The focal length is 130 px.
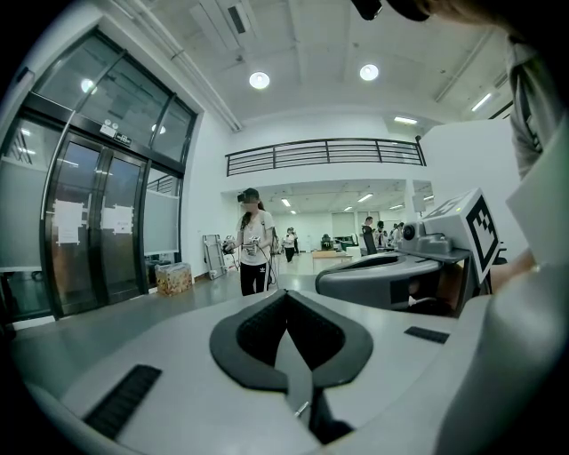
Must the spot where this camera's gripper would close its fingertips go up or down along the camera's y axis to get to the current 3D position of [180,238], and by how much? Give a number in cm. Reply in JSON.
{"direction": "down", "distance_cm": 28.3}

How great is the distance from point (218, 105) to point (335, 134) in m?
3.67

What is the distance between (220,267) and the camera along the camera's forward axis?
3.43 m

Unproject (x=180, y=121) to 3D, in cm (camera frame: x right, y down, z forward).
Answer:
(-275.5, -275.3, 252.0)

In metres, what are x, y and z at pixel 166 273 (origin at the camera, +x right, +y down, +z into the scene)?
(-2.073, 0.872, 1.849)

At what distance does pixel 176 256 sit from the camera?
262.4 cm

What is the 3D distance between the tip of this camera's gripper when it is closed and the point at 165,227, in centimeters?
341.0

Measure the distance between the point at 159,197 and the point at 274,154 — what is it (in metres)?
3.18

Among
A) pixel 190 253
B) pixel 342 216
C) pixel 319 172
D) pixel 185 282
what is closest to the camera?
pixel 185 282

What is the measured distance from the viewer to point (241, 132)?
4.08 meters

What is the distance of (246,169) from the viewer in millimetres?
3915

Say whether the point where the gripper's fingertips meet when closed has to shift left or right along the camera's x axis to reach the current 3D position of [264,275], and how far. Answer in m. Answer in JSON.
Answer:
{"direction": "left", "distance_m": 0.225}

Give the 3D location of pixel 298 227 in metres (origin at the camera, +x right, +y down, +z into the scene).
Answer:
(0.636, 0.133, 6.017)

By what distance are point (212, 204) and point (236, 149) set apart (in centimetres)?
206.7

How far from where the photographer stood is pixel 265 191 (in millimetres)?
4049

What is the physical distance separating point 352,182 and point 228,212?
3.88 metres

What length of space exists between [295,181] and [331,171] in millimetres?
971

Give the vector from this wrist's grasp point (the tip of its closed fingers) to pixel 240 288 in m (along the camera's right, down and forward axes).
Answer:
(-0.909, 1.278, 2.439)

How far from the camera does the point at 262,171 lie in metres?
3.66

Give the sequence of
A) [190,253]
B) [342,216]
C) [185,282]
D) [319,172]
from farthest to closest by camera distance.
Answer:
[342,216], [319,172], [190,253], [185,282]

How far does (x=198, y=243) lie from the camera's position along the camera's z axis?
2925mm

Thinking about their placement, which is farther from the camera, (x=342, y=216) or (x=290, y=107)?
(x=342, y=216)

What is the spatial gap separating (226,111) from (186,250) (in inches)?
166.32

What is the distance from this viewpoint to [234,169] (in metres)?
3.96

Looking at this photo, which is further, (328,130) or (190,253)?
(328,130)

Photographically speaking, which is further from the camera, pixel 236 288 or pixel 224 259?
pixel 224 259

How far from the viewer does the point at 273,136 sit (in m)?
3.80
